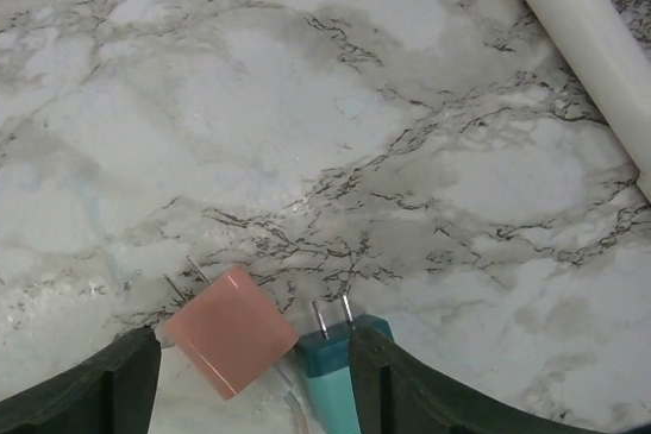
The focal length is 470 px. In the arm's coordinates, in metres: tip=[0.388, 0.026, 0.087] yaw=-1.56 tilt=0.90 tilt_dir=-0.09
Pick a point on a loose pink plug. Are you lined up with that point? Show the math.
Loose pink plug: at (231, 329)
Spot straight below the gripper: (246, 328)
Offset right in the picture ≈ -0.006 m
Offset up in the picture ≈ 0.000 m
Picture right, in the arm's axes = (cos(yaw), sin(yaw)) = (cos(-1.56), sin(-1.56)) = (0.011, -1.000)
Picture up, in the arm's axes = (-sin(yaw), cos(yaw)) = (1.000, 0.011)
Move = offset right × picture right + offset up × picture up = -0.006 × (0.011, -1.000) + 0.000 × (1.000, 0.011) = (0.000, 0.006) m
New position = tip + move = (0.388, 0.026) + (0.000, 0.006) = (0.388, 0.032) m
Length of the move = √(0.000² + 0.006²) = 0.006 m
Lined up (within 0.02 m)? 0.006 < 0.02, so yes
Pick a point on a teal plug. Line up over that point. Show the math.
Teal plug: at (336, 371)
Spot straight below the gripper: (246, 328)
Offset right in the picture ≈ 0.038 m
Offset up in the picture ≈ -0.018 m
Picture right, in the arm's axes = (cos(yaw), sin(yaw)) = (cos(-1.56), sin(-1.56)) = (0.011, -1.000)
Picture up, in the arm's axes = (-sin(yaw), cos(yaw)) = (1.000, 0.011)
Move = offset right × picture right + offset up × picture up = 0.038 × (0.011, -1.000) + (-0.018) × (1.000, 0.011) = (-0.018, -0.038) m
New position = tip + move = (0.388, 0.026) + (-0.018, -0.038) = (0.370, -0.012) m
Length of the move = √((-0.018)² + (-0.038)²) = 0.042 m
Lined up already (within 0.02 m)? 0.042 ≥ 0.02, so no
